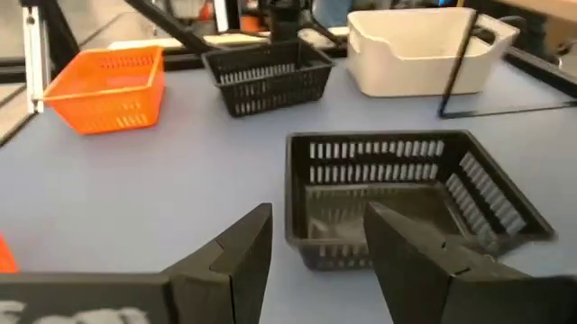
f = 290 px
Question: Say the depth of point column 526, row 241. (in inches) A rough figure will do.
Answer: 7 inches

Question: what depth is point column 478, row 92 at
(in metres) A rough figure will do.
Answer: 0.41 metres

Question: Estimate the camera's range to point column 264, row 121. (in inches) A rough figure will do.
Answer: 15 inches

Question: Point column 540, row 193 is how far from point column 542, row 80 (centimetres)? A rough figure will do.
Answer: 28 centimetres

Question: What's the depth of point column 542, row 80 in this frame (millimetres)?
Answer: 441 millimetres

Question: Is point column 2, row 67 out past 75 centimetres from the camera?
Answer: no

